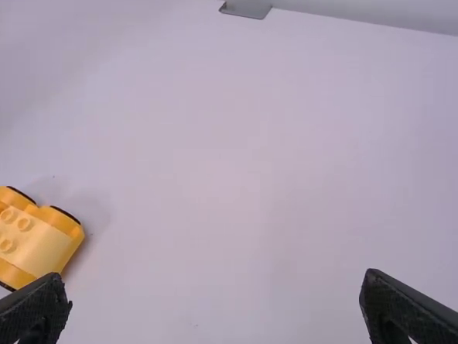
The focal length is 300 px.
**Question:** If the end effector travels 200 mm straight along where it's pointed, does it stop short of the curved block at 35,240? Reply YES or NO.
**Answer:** NO

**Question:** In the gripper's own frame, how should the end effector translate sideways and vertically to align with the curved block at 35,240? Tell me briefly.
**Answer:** You'd move 116 mm to the left and 50 mm down.

